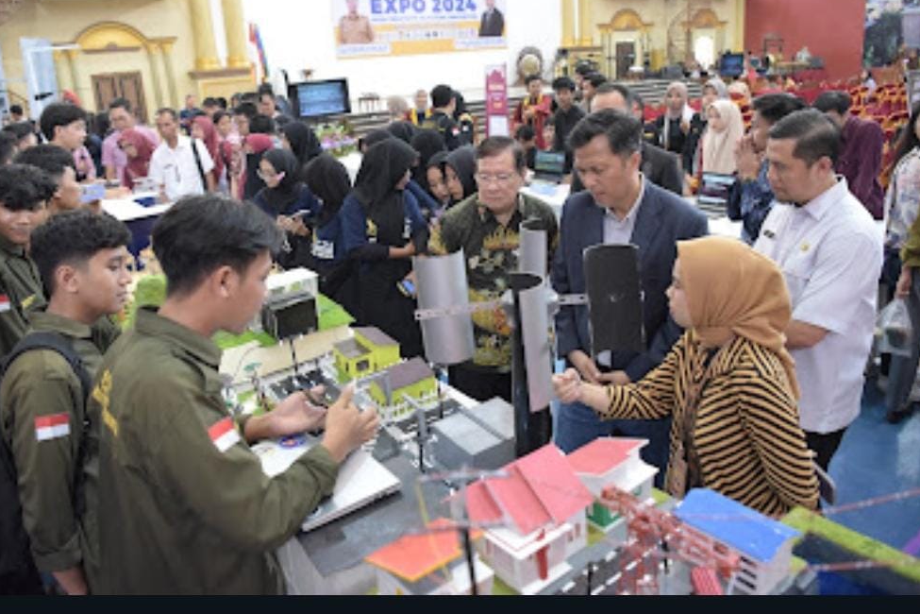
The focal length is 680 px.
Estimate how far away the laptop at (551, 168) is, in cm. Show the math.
Endpoints: (550, 151), (550, 181)
Physical span: about 23.7 cm
Apparent span = 181 - 151 = 30 px
Distance from the camera = focal length * physical span / apparent span = 680 * 23.7 / 30 = 537.2 cm
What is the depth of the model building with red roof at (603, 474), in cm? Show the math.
Endpoints: (589, 442), (616, 521)
Physical span: about 16.4 cm
Apparent span = sqrt((616 - 589)^2 + (521 - 442)^2) = 83 px
Distance from the camera = focal length * physical span / apparent span = 680 * 16.4 / 83 = 134.4 cm
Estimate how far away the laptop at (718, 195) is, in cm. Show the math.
Endpoints: (718, 173), (710, 215)
Physical span: about 27.1 cm
Apparent span = sqrt((718 - 710)^2 + (215 - 173)^2) = 43 px
Distance from the camera = focal length * physical span / apparent span = 680 * 27.1 / 43 = 428.6 cm
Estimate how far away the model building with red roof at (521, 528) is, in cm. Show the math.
Endpoints: (506, 466), (562, 574)
Physical span: about 21.3 cm
Apparent span = sqrt((562 - 506)^2 + (574 - 466)^2) = 122 px
Distance from the camera = focal length * physical span / apparent span = 680 * 21.3 / 122 = 118.7 cm
